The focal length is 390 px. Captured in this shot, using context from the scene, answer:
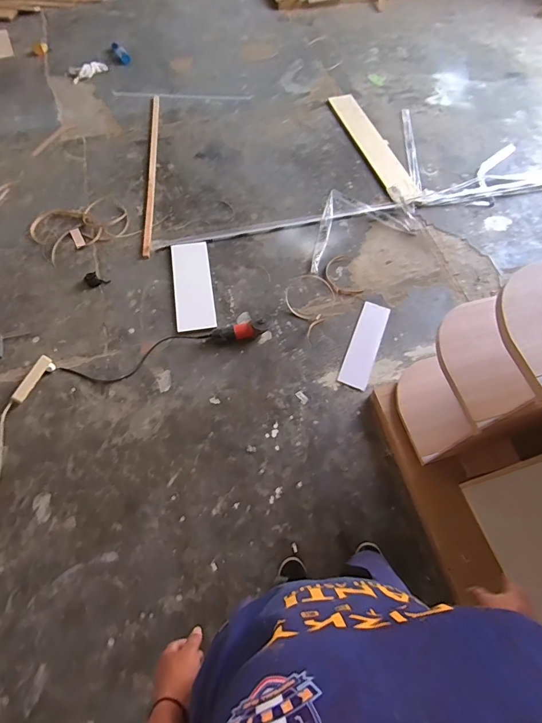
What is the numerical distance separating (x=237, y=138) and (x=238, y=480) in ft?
6.193

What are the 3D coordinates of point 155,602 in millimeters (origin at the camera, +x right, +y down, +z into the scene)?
(-362, 756, 1226)

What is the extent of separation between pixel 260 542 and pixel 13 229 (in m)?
1.912

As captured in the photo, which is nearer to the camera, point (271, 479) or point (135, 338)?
point (271, 479)

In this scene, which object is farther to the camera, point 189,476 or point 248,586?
point 189,476

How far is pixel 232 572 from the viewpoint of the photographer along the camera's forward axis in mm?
1282

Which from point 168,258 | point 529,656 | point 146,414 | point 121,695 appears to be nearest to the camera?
point 529,656

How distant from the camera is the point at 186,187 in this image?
216.2 centimetres

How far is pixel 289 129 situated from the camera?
2243mm

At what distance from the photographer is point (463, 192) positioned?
2.066 metres

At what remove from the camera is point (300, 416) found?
154.0 centimetres

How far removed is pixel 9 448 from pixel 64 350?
0.430 m

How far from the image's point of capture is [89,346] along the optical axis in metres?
1.643

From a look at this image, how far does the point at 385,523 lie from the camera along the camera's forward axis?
1.341 metres

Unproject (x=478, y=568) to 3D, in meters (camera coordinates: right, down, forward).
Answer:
(0.644, 0.642, 1.212)

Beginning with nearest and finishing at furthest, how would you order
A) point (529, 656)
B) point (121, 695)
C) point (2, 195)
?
1. point (529, 656)
2. point (121, 695)
3. point (2, 195)

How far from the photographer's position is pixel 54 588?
1241mm

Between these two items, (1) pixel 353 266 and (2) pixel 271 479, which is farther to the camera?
(1) pixel 353 266

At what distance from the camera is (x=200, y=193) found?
2067 millimetres

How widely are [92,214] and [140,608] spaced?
5.730ft

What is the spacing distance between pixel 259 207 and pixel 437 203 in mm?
919

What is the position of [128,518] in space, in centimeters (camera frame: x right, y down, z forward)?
(-48.6, 53.4, 132.7)

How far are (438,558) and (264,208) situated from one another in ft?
5.454
